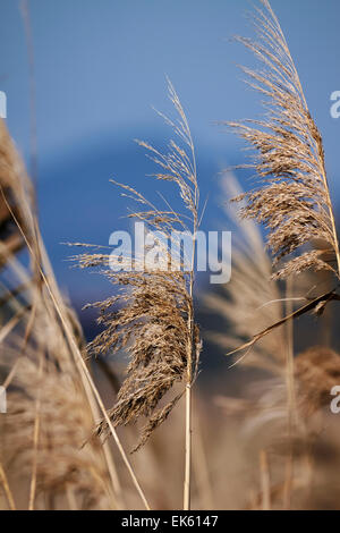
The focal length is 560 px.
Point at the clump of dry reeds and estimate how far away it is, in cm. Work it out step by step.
Position in the image: (154, 299)
Edges: (171, 85), (185, 504)
Size in pixels = sqrt((185 - 171)^2 + (504 - 85)^2) = 419 px
Real size: about 45.0 cm
Depth = focal length * real size / size in pixels = 560 * 45.0 / 419 = 60.1 cm
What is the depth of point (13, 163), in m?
0.52
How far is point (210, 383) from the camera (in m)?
0.78
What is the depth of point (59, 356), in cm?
53.9
